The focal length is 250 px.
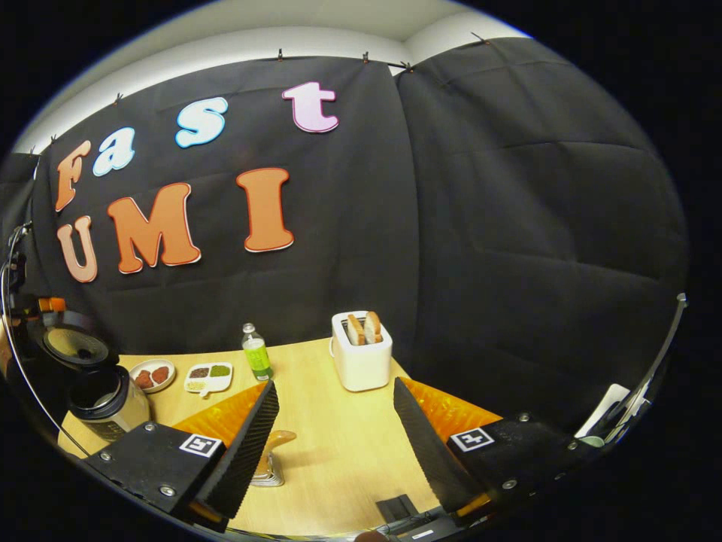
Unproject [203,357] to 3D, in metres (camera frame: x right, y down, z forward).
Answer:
(-0.569, 0.366, 0.689)

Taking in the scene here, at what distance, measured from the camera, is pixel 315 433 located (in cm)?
40.3

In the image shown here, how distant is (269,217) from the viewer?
720 millimetres

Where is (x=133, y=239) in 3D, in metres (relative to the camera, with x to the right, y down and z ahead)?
(-0.775, -0.134, 0.541)

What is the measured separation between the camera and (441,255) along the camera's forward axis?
82.7 centimetres

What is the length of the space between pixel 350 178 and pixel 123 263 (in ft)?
2.977

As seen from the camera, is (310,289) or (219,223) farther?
(310,289)

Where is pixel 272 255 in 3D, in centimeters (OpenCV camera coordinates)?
(-29.1, -5.9, 75.6)

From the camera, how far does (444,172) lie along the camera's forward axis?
29.07 inches

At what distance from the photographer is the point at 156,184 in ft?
1.744

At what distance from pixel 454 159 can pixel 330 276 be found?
25.21 inches

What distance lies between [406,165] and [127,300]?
4.038ft

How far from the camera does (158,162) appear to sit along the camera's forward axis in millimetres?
511

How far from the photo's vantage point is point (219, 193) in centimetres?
63.9

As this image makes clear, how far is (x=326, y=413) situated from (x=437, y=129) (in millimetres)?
1047

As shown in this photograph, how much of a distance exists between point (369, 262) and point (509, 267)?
485 mm

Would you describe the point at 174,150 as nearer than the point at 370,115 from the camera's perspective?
Yes

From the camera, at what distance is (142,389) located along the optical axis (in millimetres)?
418

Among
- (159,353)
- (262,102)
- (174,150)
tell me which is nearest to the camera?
(174,150)

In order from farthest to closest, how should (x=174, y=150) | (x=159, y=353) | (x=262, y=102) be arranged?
(x=159, y=353) → (x=262, y=102) → (x=174, y=150)

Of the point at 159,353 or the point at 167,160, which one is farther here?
the point at 159,353

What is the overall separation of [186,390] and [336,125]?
43.54 inches

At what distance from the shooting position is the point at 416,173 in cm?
85.4
